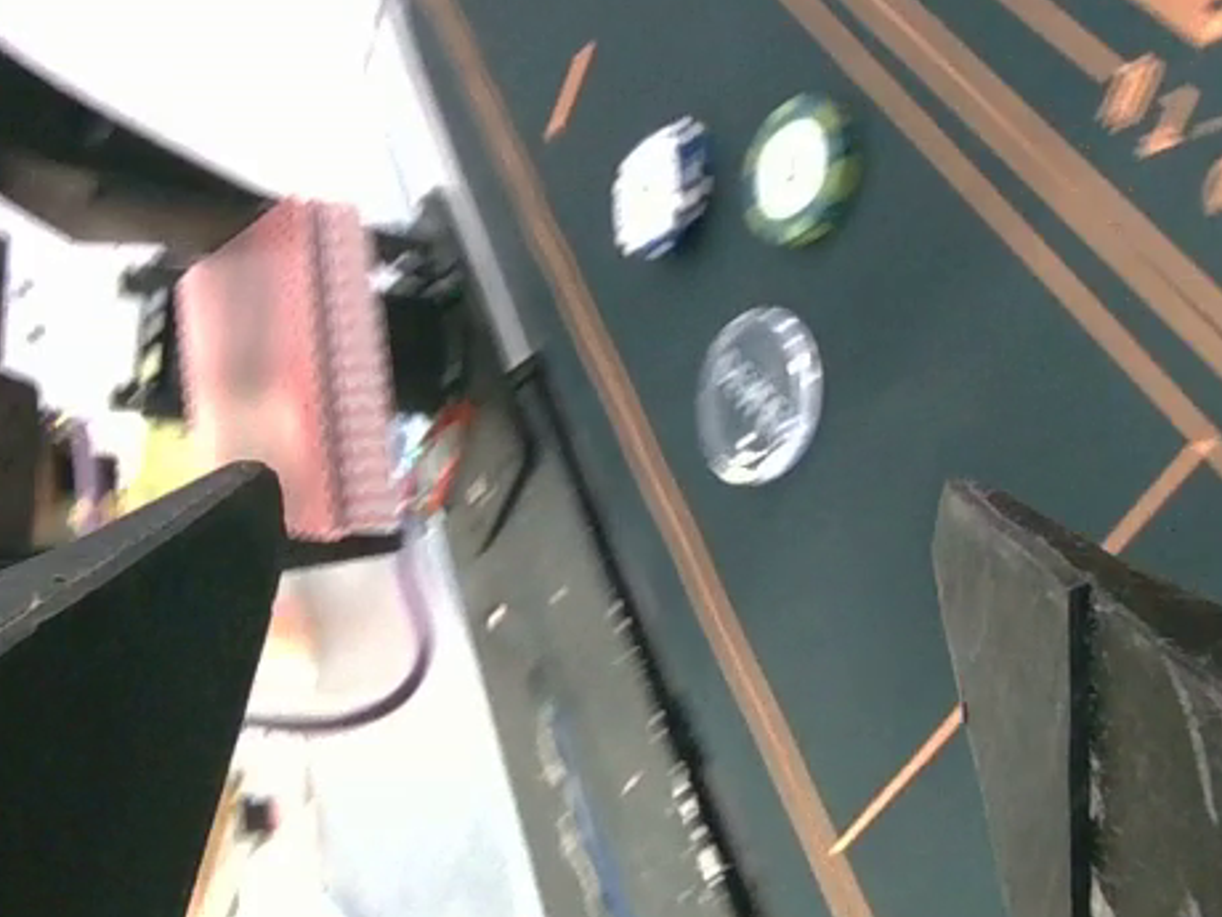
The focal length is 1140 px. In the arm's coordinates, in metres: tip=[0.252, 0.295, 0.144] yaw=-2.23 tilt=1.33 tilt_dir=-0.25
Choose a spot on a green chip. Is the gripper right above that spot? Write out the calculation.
Green chip: pixel (798, 174)
Where the gripper would land: (1202, 526)
Offset right in the picture: about -0.106 m
Offset up in the picture: about 0.105 m
Picture right, in the arm's axes = (cos(yaw), sin(yaw)) = (cos(-2.23), sin(-2.23)) = (-0.612, -0.790)
Picture up, in the arm's axes = (-sin(yaw), cos(yaw)) = (0.790, -0.612)
Move = offset right * picture right + offset up * picture up = -0.106 * (-0.612, -0.790) + 0.105 * (0.790, -0.612) = (0.148, 0.019) m
New position = tip + move = (0.252, 0.295) + (0.148, 0.019) = (0.400, 0.314) m
Length of the move = sqrt(0.148^2 + 0.019^2) = 0.149 m
Lined up (within 0.02 m)? 0.149 >= 0.02, so no
